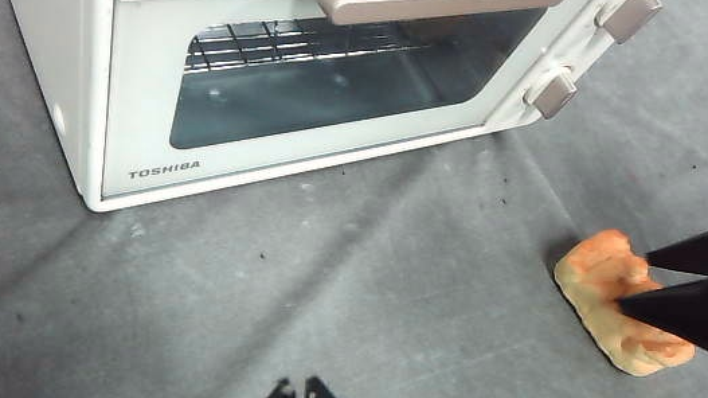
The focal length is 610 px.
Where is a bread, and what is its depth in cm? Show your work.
Location: (601, 270)
Opposite edges: (583, 242), (660, 368)
Size in the image = √((660 - 583)² + (368 - 242)²) = 148 px
Actual size ≈ 10.0 cm
Distance from the camera = focal length × actual size / size in the image = 610 × 10.0 / 148 = 41.2 cm
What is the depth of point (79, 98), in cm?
28.3
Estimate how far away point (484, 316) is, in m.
0.430
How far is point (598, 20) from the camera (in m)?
0.390
